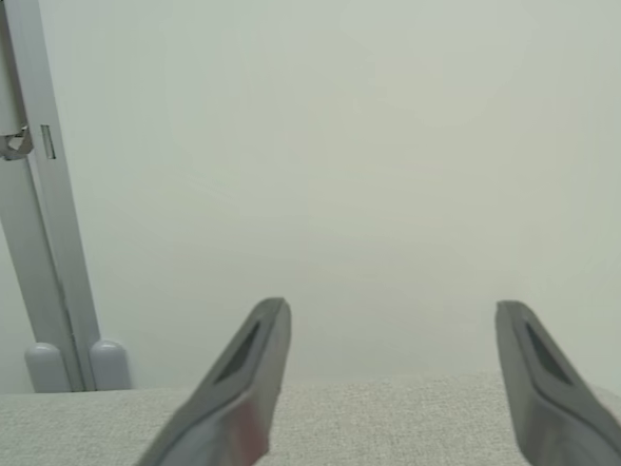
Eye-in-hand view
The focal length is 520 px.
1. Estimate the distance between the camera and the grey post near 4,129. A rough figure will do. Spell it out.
Twenty-three inches
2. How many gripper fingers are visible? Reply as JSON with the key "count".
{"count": 2}
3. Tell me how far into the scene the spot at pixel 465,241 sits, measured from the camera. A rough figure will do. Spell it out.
Twenty-six inches
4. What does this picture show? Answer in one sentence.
It shows a gripper's two grey fingers in front of a plain whitish panel, with a speckled grey surface below and a grey metal frame on the left.
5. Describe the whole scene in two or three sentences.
A large, plain off-white panel fills most of the view, with grey metal framing along its left side. Below it is a light grey, speckled surface that looks like fabric or carpet. Two blurry grey gripper fingers reach in from the bottom of the picture.
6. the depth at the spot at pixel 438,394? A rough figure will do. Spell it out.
Fifteen inches
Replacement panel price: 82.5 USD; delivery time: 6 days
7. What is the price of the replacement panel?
82.5 USD
